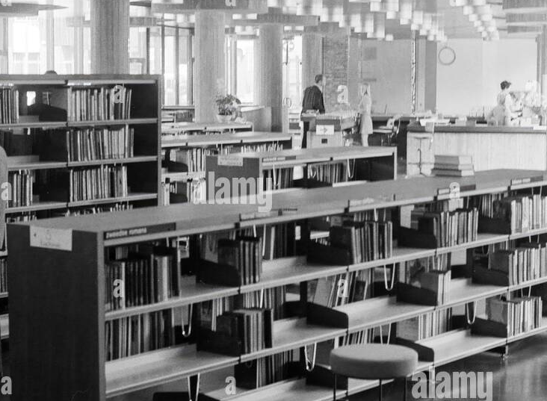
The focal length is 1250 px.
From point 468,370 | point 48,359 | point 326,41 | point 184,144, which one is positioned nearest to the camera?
point 48,359

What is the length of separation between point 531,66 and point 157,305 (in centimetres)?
4021

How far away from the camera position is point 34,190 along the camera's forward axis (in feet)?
36.3

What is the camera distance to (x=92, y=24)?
748 inches

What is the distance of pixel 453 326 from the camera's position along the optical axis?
1024 centimetres

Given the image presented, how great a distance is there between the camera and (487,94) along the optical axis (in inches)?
1786

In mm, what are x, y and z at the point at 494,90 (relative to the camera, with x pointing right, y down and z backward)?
(7954, -3956, -45325)

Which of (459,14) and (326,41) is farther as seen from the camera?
(326,41)

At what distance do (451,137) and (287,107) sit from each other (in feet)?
12.1

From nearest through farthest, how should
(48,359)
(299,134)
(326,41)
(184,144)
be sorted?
(48,359) → (184,144) → (299,134) → (326,41)

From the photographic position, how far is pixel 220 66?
27013mm

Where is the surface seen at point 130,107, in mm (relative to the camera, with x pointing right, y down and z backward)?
(-1362, -882, -11842)

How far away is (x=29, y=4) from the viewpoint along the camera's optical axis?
87.1 feet

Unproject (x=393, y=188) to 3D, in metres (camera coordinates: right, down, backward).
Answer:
(0.92, -0.09, -9.66)

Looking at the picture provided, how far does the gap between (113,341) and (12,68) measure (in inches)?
1076

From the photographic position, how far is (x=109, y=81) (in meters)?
11.5

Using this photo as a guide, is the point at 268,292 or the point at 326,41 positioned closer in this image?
the point at 268,292

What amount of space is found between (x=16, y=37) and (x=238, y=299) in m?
26.9

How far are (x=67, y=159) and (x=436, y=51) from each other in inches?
1435

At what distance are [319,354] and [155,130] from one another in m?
4.08

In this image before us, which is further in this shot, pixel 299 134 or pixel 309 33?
pixel 309 33

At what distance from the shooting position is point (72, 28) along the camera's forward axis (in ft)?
114

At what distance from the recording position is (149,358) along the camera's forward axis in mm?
7220
